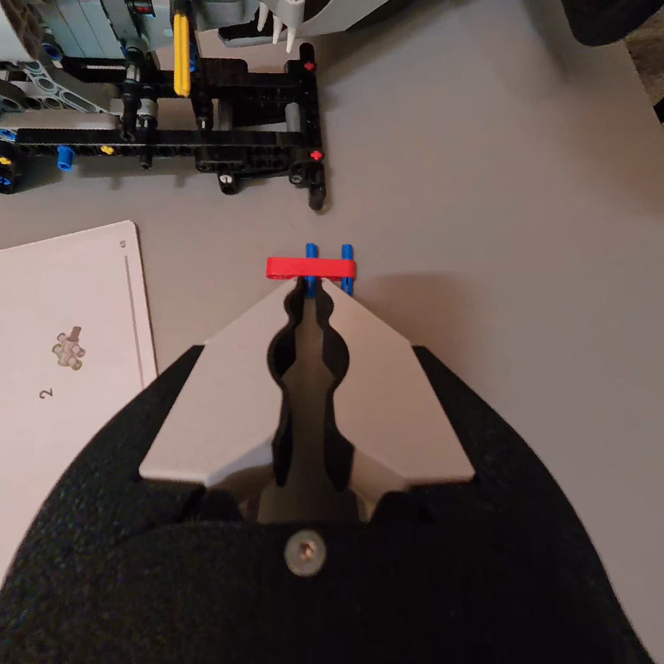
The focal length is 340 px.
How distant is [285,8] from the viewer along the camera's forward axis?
11.1 centimetres

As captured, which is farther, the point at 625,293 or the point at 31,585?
the point at 625,293

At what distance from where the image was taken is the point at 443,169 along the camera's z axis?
17.1cm

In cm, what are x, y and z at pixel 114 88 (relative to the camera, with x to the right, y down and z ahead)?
(-9.3, -10.4, 13.3)

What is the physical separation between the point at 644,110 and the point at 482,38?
9.2cm

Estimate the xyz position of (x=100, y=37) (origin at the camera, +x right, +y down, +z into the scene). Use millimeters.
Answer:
(-84, -107, 112)

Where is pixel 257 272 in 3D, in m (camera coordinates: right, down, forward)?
(-0.035, -0.028, 0.154)

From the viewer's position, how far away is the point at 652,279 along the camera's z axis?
0.164 m

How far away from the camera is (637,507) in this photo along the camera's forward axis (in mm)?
143

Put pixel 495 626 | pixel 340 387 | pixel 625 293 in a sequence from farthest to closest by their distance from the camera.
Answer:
pixel 625 293, pixel 340 387, pixel 495 626

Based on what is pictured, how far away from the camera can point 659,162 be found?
17.8 cm

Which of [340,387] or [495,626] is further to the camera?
[340,387]

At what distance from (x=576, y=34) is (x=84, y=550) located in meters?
0.253

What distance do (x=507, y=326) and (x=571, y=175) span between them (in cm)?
8.7

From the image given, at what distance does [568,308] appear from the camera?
0.523 feet

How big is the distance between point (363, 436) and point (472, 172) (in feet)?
0.506

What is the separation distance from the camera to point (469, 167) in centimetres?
17.2

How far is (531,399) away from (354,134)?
0.149 meters

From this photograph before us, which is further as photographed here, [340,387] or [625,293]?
[625,293]

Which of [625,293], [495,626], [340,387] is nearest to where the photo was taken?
[495,626]

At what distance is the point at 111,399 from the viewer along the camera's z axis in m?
0.137

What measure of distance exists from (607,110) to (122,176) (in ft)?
0.821

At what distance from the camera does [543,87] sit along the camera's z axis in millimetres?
185
